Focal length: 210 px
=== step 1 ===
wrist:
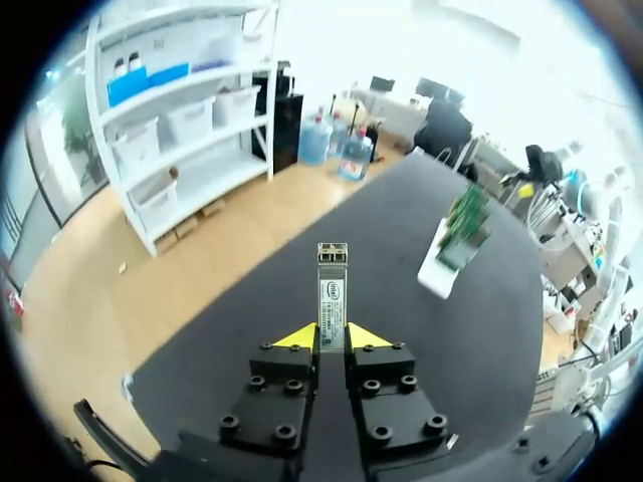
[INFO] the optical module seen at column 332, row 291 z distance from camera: 0.11 m
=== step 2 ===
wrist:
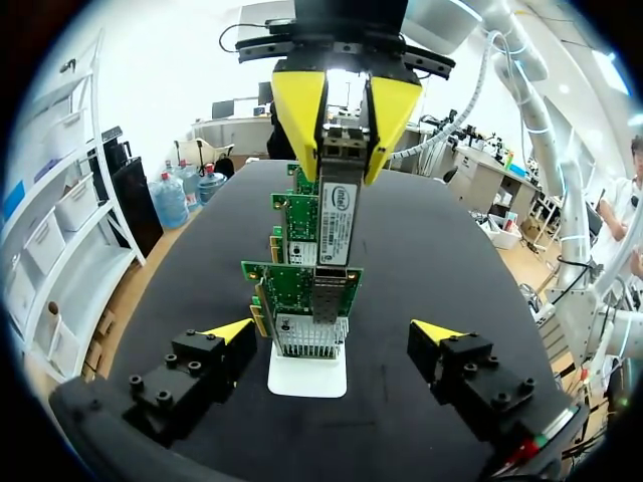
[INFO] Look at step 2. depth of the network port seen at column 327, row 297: 0.11 m
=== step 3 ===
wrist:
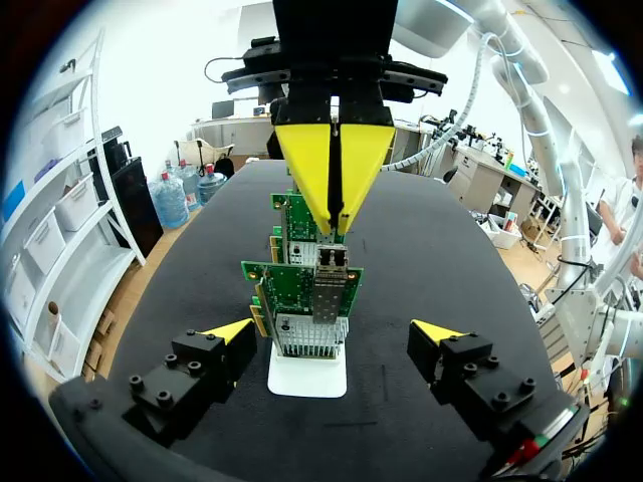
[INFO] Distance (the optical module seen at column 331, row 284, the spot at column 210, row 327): 0.20 m
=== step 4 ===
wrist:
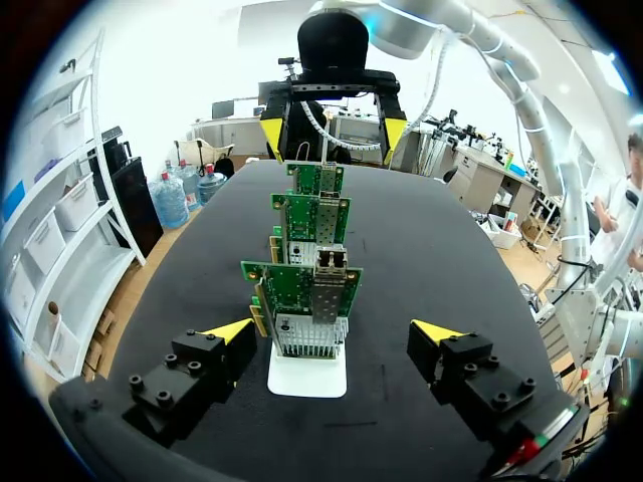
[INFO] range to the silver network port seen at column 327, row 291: 0.10 m
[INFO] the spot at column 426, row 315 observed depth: 0.26 m
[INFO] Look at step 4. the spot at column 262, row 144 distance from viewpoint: 2.77 m
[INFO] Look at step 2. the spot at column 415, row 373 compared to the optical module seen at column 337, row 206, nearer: the optical module seen at column 337, row 206
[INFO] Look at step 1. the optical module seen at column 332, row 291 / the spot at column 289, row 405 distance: 0.06 m
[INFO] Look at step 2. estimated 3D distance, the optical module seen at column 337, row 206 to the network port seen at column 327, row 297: 0.05 m
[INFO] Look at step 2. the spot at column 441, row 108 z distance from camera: 2.23 m
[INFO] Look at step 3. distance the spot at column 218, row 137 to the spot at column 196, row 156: 1.45 m
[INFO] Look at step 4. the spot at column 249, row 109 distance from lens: 2.41 m
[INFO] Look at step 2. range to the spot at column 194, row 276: 0.27 m
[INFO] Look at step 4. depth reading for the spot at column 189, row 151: 1.55 m
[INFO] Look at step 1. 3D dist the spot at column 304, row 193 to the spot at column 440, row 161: 1.33 m
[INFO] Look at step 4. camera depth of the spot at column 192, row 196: 1.59 m
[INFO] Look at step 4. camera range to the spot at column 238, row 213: 0.40 m
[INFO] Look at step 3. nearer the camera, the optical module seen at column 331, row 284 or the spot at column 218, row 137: the optical module seen at column 331, row 284
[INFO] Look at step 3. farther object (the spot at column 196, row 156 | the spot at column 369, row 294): the spot at column 196, row 156
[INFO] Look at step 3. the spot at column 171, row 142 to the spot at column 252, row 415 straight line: 2.66 m
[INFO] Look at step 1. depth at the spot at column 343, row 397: 0.23 m
